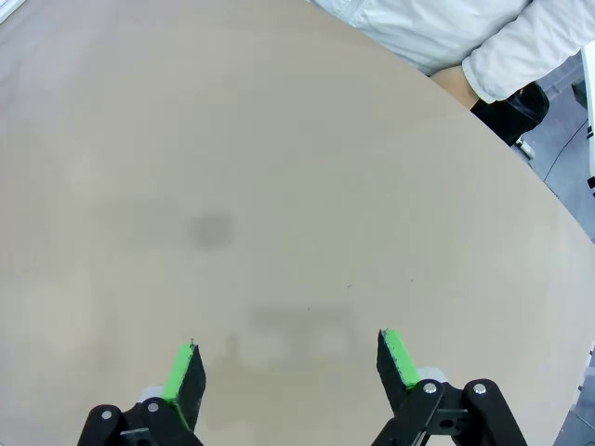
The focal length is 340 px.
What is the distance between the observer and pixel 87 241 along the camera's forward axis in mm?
238

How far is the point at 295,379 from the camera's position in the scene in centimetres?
25.2

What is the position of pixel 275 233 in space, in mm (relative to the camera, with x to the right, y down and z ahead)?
(-18, 3, 266)

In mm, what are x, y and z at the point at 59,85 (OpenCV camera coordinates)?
(-233, -141, 249)

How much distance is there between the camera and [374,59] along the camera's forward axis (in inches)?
12.17

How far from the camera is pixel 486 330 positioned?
0.947ft

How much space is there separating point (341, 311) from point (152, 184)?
0.608 feet

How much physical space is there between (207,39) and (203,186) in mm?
150

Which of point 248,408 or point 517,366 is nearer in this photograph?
point 248,408

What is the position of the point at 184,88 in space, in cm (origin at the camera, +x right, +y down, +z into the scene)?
(-10.1, -12.5, 27.0)

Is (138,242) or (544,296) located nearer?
(138,242)

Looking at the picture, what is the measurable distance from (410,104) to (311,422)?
30.8cm

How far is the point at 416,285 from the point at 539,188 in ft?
0.708

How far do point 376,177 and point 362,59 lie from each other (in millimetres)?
126

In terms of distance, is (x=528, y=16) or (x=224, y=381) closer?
(x=224, y=381)

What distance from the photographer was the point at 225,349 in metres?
0.247

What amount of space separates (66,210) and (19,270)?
7.3 centimetres

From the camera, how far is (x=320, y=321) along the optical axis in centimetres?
26.3

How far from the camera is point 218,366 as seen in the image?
24.4 cm

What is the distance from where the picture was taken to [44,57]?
0.815 ft

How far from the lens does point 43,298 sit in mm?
223
